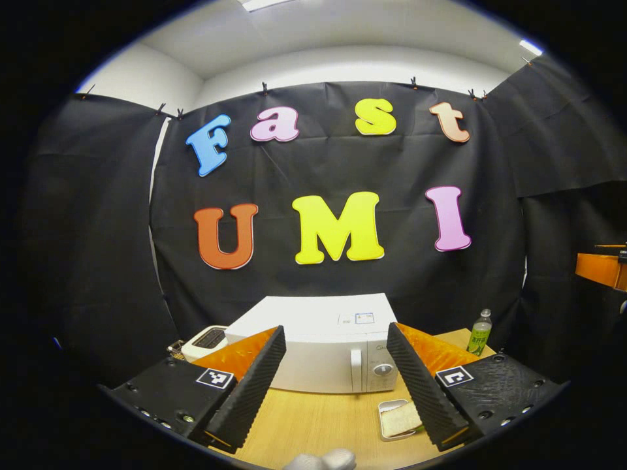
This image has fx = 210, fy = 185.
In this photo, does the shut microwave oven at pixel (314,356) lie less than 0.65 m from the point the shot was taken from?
Yes
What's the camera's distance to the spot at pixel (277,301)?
0.590 m
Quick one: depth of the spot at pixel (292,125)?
0.799 m
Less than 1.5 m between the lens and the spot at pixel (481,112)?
Yes
